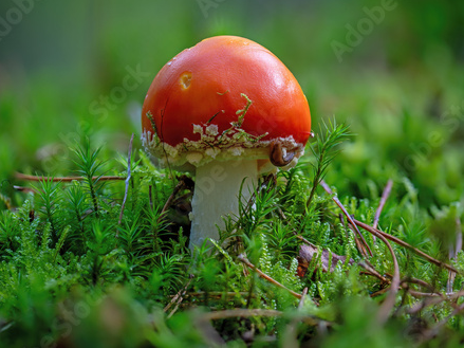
the thin brown stick at [65, 178] grip opening	0.2cm
farther of the thin brown stick at [65, 178] and the mushroom	the thin brown stick
the mushroom width estimate	5.7cm
